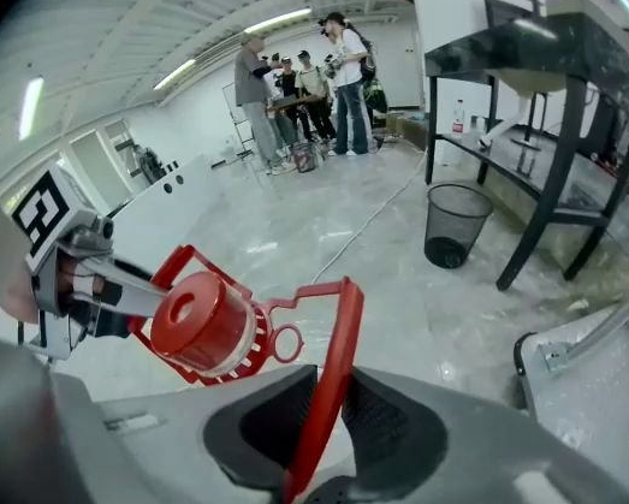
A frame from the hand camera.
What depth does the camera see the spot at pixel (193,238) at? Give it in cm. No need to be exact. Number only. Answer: 149
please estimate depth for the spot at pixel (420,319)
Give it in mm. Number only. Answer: 510
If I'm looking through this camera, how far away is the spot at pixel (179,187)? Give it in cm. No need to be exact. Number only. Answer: 158
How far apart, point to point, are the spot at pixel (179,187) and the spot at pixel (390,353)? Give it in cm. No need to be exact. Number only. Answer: 214
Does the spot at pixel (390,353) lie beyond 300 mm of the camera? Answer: Yes.
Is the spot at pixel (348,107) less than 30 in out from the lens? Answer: No.
